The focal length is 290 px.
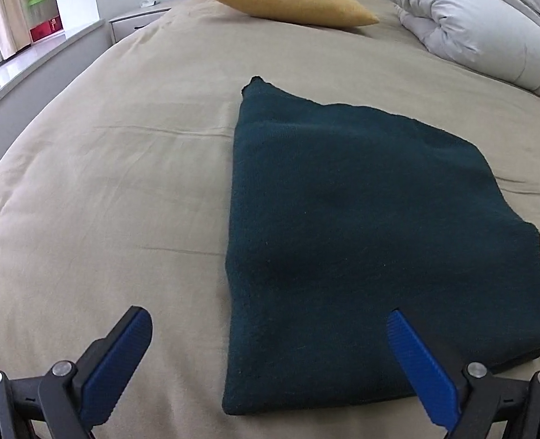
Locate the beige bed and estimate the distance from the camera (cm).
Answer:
[104, 181], 22.9 cm

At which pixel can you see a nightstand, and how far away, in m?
[136, 20], 1.275 m

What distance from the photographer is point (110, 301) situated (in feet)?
0.528

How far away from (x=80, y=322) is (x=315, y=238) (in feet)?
0.521

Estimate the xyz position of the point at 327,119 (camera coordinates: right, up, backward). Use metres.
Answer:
(0.051, 0.088, -0.240)

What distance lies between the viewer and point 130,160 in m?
0.246

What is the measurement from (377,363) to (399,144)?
17.5 centimetres

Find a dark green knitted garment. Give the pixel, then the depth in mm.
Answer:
[360,228], 160 mm

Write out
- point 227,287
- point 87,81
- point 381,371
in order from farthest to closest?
point 87,81, point 227,287, point 381,371

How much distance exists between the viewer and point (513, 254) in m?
0.144

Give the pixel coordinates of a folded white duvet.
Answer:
(491,26)

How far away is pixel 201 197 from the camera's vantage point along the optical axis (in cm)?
21.7

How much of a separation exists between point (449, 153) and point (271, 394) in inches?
9.76

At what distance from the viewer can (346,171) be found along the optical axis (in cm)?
18.6

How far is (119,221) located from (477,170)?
314 mm

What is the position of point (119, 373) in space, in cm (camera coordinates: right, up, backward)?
(-5.0, -5.1, -7.5)

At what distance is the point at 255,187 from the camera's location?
0.175m

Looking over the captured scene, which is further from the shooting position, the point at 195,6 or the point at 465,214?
the point at 195,6

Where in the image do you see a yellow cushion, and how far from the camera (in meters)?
[291, 2], 0.539 meters

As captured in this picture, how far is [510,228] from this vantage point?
159 millimetres

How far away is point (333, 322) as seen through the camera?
13.1cm

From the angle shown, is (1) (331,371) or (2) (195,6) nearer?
(1) (331,371)
